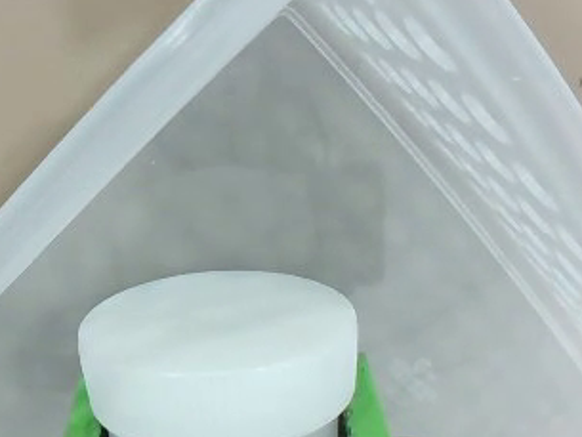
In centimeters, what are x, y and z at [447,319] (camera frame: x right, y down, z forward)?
(3.8, 2.4, 16.5)

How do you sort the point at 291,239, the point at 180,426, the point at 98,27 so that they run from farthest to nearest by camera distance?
the point at 291,239 > the point at 98,27 > the point at 180,426

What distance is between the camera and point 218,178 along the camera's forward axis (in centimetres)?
14.5

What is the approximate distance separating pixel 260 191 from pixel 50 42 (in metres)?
0.054

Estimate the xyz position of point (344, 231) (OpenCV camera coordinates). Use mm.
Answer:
(12, 3, 153)

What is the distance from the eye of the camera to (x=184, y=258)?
152 mm

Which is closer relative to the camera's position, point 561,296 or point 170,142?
point 170,142

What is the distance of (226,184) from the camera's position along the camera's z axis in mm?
146

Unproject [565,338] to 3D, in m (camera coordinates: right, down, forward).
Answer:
(0.073, 0.031, 0.172)

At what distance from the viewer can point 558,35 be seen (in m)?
0.142

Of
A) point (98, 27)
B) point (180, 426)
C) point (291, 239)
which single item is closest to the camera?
point (180, 426)

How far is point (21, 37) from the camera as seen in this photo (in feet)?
0.426

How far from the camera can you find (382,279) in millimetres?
159

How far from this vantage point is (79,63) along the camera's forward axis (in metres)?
0.133

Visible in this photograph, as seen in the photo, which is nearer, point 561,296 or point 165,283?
point 165,283

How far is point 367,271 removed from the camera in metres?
0.158

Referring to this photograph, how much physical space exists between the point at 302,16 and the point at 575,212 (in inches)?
2.87

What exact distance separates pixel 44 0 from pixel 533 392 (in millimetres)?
154

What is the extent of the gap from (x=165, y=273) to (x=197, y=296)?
0.027m

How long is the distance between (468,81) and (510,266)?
0.093m

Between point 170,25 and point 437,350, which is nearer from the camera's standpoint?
point 170,25

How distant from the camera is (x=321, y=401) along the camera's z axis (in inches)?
4.48

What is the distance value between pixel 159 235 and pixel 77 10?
51 millimetres
